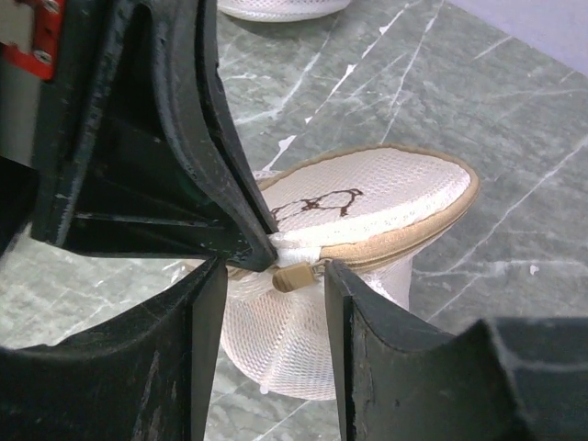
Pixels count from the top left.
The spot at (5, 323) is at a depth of 13 inches.
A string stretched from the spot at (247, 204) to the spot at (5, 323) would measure 12 inches.
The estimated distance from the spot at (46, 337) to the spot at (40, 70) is 13 inches.
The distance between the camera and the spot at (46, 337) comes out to 13 inches.
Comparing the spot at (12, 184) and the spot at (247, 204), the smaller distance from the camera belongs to the spot at (12, 184).
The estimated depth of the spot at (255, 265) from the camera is 6 inches.
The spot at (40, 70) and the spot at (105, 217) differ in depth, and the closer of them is the spot at (40, 70).
